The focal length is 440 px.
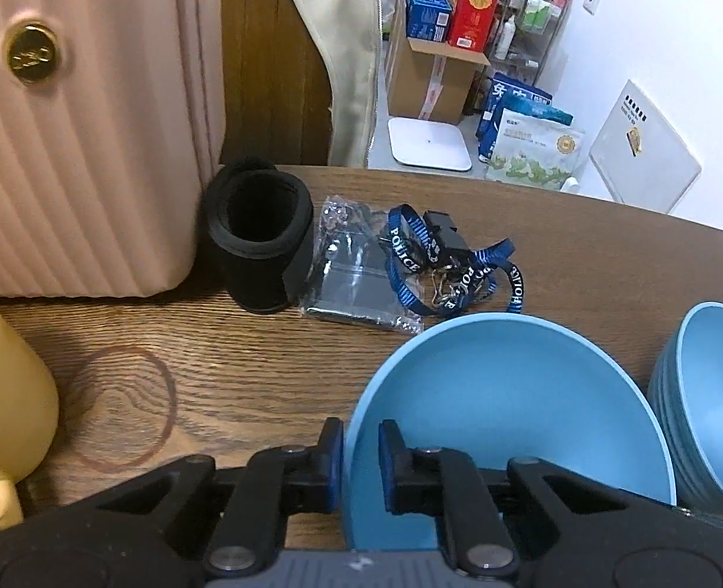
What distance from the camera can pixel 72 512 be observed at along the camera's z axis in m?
0.059

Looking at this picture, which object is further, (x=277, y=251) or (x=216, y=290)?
(x=216, y=290)

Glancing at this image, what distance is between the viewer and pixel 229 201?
0.763 ft

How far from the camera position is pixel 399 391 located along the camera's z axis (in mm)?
171

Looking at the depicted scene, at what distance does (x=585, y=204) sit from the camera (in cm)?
37.6

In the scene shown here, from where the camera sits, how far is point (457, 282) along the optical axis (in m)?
0.277

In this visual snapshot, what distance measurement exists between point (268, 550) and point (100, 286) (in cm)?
22.2

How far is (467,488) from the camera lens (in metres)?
0.080

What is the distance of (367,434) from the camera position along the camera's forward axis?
0.494 ft

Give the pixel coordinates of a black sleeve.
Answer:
(259, 240)

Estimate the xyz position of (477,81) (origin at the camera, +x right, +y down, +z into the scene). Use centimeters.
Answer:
(47.6, -88.8, 163.2)

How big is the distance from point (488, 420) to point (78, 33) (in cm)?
23.1

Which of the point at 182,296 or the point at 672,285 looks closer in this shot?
the point at 182,296

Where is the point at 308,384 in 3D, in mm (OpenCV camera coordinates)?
(-30, 51, 244)

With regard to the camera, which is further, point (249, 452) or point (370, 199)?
point (370, 199)

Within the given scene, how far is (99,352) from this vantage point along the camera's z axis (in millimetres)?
235

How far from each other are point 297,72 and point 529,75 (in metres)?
1.667

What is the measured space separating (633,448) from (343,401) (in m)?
0.155
